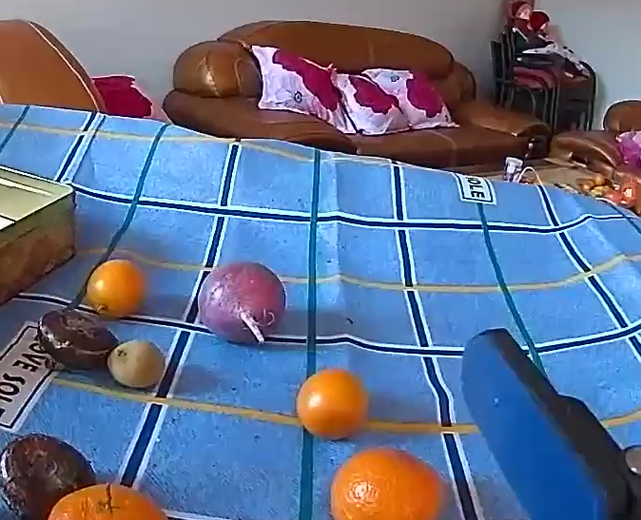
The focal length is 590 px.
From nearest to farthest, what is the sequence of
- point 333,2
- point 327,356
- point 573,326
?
point 327,356 < point 573,326 < point 333,2

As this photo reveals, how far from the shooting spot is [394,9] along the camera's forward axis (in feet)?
11.44

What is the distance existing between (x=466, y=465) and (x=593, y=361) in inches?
5.43

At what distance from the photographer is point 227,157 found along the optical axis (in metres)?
0.52

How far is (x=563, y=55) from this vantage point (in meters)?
3.62

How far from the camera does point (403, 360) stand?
1.185 ft

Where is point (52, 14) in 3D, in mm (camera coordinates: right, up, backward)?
(-1191, 1090, -2256)

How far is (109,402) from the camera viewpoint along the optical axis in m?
0.28

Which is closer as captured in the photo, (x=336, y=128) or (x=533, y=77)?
(x=336, y=128)

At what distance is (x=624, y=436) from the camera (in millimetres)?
297

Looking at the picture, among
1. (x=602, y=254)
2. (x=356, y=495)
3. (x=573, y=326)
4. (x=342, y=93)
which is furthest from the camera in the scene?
(x=342, y=93)

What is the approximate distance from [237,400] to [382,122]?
252.5 cm

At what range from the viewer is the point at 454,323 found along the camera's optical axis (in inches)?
16.01

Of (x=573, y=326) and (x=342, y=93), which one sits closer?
(x=573, y=326)

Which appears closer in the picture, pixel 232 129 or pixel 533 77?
pixel 232 129

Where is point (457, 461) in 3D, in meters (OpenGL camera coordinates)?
(0.072, -0.104, -0.282)

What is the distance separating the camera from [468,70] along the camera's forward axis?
3.83 m

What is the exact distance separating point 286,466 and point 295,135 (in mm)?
2136

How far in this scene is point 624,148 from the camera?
9.862 feet

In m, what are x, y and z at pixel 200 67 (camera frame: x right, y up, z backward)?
(-0.556, 0.899, -2.595)

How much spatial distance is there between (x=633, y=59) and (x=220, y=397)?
4250 mm

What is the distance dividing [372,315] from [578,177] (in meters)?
1.96

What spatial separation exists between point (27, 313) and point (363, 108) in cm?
247.1
